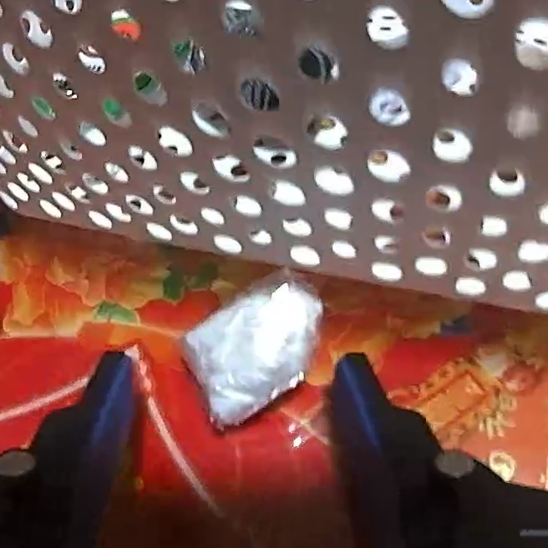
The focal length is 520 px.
hey, quick one: if someone slid the white perforated basket near (407, 58) over to the small white soft packet near (254, 352), would it be getting closer to the camera or farther from it? Format: JSON
=> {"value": "farther"}
Seen from the wrist camera, is moving the white perforated basket near (407, 58) toward the small white soft packet near (254, 352) a move to the right or to the left? Format: JSON
=> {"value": "left"}
Is the width of the small white soft packet near (254, 352) larger than 2cm? Format: JSON
=> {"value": true}
which way does the white perforated basket near (407, 58) move in the image to get to the small white soft packet near (254, 352), up or down? Format: JSON
=> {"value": "down"}
